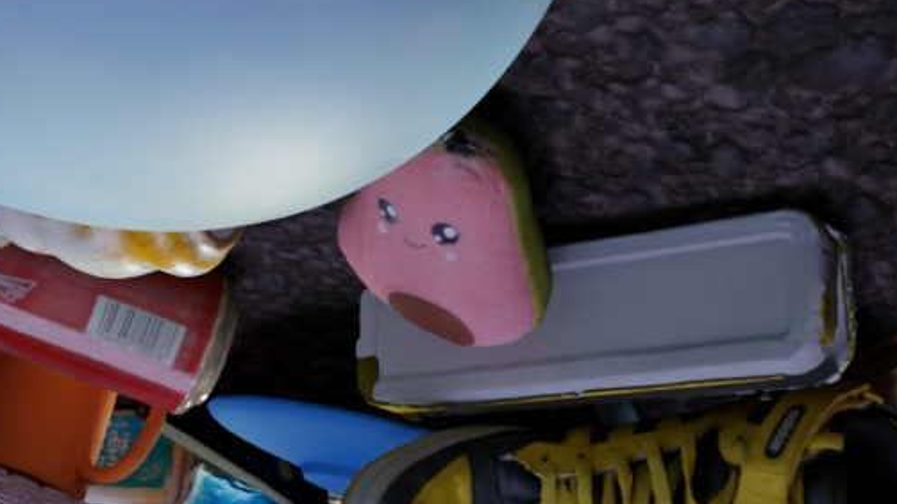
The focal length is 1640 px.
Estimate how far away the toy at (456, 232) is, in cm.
61.1
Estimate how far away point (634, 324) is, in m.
0.630
